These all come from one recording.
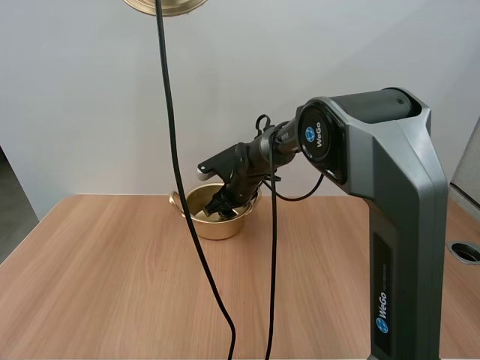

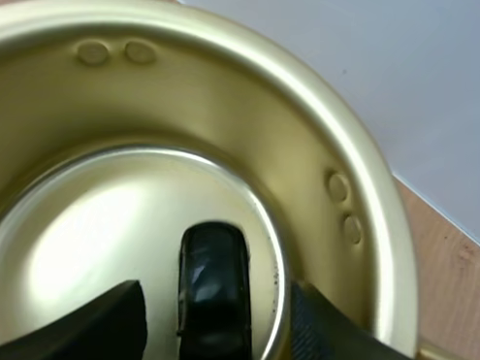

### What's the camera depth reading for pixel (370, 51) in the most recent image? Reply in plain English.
In camera coordinates, pixel (370, 51) in the most recent image has a depth of 215 mm.

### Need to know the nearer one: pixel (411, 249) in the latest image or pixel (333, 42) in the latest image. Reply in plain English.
Out of pixel (411, 249) in the latest image and pixel (333, 42) in the latest image, closest to the camera is pixel (411, 249) in the latest image.

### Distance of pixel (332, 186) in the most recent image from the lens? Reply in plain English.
The distance between the camera and pixel (332, 186) in the most recent image comes out to 116 mm.

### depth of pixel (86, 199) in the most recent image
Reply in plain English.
In camera coordinates, pixel (86, 199) in the most recent image has a depth of 157 mm.

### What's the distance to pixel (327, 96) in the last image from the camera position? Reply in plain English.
Judging by eye, pixel (327, 96) in the last image is 111 mm from the camera.

